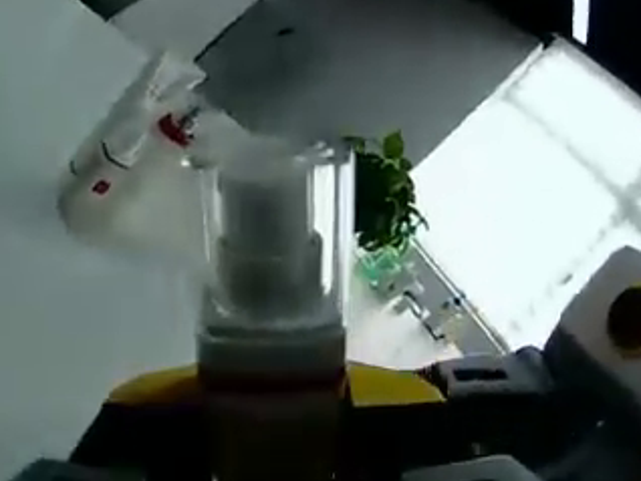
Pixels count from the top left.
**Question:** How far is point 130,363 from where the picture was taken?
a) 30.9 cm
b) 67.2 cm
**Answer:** a

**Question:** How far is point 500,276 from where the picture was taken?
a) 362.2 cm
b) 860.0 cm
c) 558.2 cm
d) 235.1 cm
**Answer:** d

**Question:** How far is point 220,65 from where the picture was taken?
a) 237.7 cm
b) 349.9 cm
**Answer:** b

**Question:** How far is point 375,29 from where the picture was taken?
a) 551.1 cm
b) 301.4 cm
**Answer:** b

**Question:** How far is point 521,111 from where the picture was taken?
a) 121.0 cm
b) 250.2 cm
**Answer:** b

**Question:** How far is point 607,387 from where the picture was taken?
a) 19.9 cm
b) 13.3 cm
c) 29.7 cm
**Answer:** b

